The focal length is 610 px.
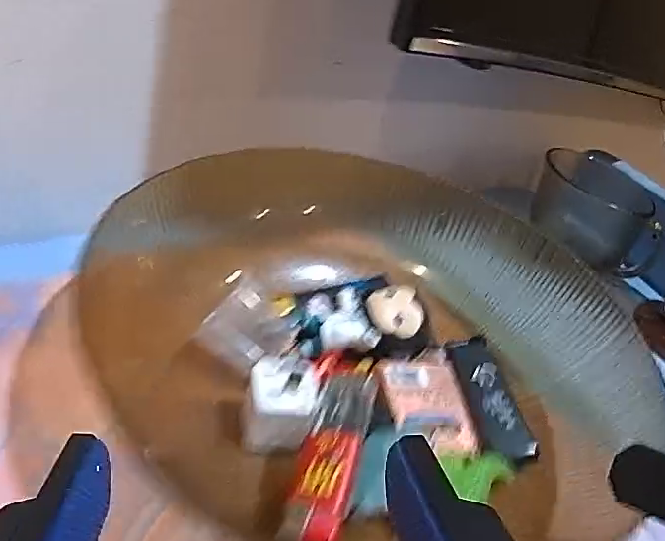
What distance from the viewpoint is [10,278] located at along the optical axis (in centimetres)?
31.4

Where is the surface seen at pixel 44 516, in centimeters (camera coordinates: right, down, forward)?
(-4.3, 3.8, 7.9)

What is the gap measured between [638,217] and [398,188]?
0.203 metres

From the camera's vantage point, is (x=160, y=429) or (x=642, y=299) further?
(x=642, y=299)

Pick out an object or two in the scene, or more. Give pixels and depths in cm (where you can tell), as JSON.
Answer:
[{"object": "black pack", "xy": [496, 403], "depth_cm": 27.3}, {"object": "glass bowl", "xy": [546, 265]}, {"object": "red box", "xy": [328, 473], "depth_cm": 21.3}, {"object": "grey mug", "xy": [595, 215], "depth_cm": 42.5}, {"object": "white cube", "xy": [278, 403], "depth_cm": 24.0}, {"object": "pink pack", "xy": [421, 398], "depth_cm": 27.8}]

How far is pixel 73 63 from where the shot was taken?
0.987 ft

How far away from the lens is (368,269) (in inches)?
14.20

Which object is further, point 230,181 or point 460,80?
point 460,80

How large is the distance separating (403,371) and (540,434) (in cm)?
8.4

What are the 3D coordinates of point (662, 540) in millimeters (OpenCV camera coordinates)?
(174, 133, 255)

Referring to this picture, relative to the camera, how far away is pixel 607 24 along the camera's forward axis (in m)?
0.366

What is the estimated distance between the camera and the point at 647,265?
1.544ft

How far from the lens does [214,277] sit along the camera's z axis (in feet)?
0.988

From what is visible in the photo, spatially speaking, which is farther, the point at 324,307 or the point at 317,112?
the point at 317,112

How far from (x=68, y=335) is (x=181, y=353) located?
57 mm

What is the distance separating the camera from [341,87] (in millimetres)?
415

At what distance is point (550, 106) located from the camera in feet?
1.849

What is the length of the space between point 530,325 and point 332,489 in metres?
0.183
